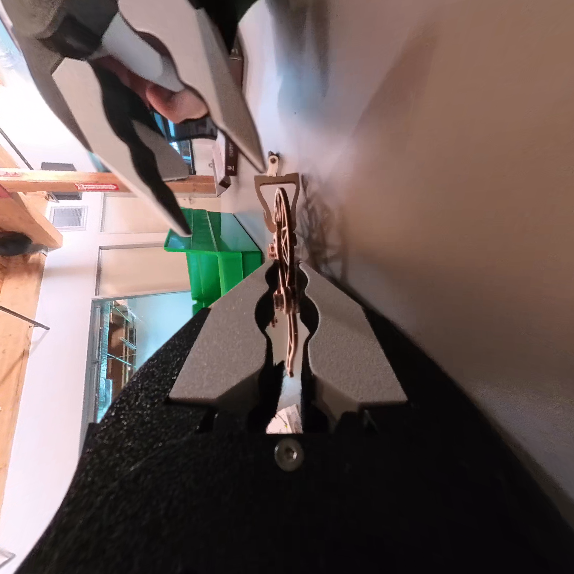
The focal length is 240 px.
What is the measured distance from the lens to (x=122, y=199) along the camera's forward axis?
4.582m

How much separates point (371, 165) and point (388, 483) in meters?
0.099

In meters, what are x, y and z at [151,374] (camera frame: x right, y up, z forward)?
(-0.039, -0.025, 0.070)

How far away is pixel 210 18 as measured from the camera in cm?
10.4

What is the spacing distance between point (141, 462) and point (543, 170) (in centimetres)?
10.2

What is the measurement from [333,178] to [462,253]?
0.249 ft

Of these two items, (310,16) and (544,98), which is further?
(310,16)

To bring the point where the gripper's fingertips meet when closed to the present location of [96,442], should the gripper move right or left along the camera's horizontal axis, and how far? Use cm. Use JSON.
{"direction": "left", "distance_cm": 4.3}

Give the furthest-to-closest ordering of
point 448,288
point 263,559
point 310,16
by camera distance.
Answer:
point 310,16
point 448,288
point 263,559

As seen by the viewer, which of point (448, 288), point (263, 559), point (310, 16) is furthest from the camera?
point (310, 16)

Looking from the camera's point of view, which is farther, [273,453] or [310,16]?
[310,16]

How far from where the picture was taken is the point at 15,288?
3384 millimetres

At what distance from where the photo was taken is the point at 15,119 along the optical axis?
340.1cm

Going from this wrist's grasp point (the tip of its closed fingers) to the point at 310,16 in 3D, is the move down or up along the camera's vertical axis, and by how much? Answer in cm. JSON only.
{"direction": "up", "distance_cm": 12.6}

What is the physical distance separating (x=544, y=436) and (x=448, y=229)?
0.052 m

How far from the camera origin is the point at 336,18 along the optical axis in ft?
0.345

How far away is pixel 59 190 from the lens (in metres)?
3.021

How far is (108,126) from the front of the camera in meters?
0.122

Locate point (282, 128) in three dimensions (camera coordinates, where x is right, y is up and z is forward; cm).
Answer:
(-0.3, 11.9, 18.0)

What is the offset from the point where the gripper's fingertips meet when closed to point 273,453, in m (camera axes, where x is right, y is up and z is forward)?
(-0.003, -0.050, -0.102)

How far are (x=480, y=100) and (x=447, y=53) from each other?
0.018 meters

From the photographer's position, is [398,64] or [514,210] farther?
[398,64]

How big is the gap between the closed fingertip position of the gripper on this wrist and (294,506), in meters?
0.122

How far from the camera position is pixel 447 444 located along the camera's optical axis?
5.5 centimetres

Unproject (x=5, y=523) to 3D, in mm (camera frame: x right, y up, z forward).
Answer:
(-2949, -2482, 2523)

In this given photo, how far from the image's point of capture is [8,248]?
128.59 inches

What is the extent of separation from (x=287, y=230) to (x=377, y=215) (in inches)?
2.08
